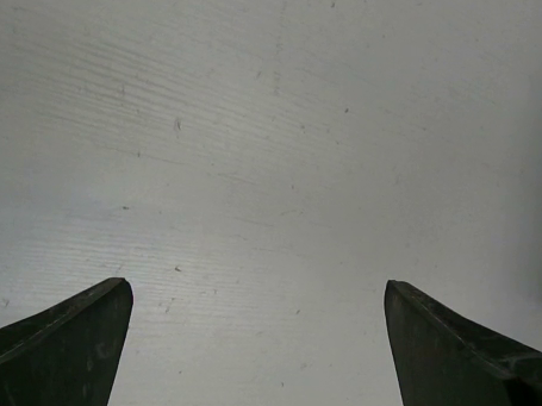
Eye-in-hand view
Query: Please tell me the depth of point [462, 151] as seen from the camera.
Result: about 37 centimetres
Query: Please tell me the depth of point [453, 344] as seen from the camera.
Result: about 9 centimetres
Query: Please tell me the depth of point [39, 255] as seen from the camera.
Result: about 23 centimetres
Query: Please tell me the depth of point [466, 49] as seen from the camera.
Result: about 35 centimetres
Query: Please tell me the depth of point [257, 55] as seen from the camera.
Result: about 27 centimetres
